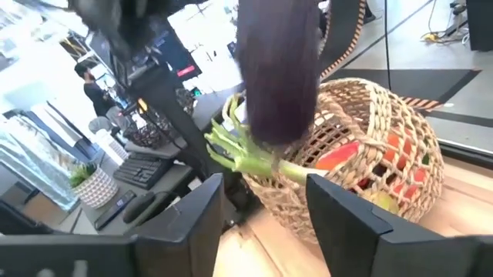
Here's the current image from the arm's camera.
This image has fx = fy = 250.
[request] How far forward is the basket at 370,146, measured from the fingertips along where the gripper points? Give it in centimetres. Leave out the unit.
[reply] 19.6
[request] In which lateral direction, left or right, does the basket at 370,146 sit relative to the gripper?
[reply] right
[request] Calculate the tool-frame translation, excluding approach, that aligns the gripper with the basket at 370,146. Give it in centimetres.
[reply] right by 14.8, down by 6.2
